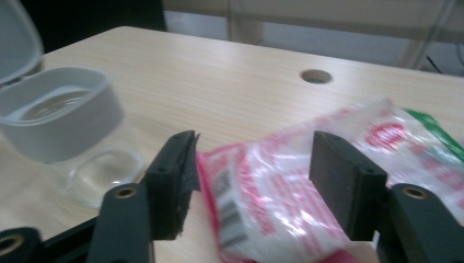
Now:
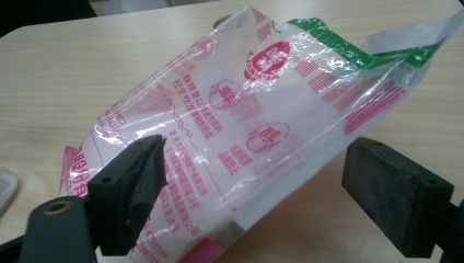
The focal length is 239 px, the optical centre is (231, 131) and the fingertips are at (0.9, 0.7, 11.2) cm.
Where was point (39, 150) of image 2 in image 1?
[156, 141]
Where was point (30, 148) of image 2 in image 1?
[147, 137]
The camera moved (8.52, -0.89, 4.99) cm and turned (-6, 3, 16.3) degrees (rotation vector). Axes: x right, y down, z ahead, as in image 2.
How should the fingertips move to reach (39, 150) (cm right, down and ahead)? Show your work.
Match in image 1: (156, 141)
Lens distortion: small
Corrected for the turn = (156, 141) rotated by (6, -3, -16.3) degrees = (145, 139)
Shift in x = 145 - 39 = 106 px
Pixels from centre = 145 - 231 = -86 px
Depth = (focal length * move right - pixels from centre * move ahead) / shift = (239 * 8.52 - (-86) * 4.99) / 106 = (2036.28 - (-429.14)) / 106 = 2465.42 / 106 = 23.3 cm
Right of the camera ~ -18.9 cm
Down from the camera ~ 1.9 cm
From the fingertips = (right, down, depth) - fingertips = (-18.9, 1.9, 23.3) - (0.9, 0.7, 11.2) = (-19.8, 1.2, 12.1) cm
Between the fingers? no
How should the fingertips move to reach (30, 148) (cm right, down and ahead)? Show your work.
Match in image 1: (147, 137)
Lens distortion: small
Corrected for the turn = (147, 137) rotated by (6, -3, -16.3) degrees = (135, 138)
Shift in x = 135 - 30 = 105 px
Pixels from centre = 135 - 231 = -96 px
Depth = (focal length * move right - pixels from centre * move ahead) / shift = (239 * 8.52 - (-96) * 4.99) / 105 = (2036.28 - (-479.04)) / 105 = 2515.32 / 105 = 24.0 cm
Right of the camera ~ -20.5 cm
Down from the camera ~ 1.7 cm
From the fingertips = (right, down, depth) - fingertips = (-20.5, 1.7, 24.0) - (0.9, 0.7, 11.2) = (-21.4, 1.0, 12.8) cm
Between the fingers? no
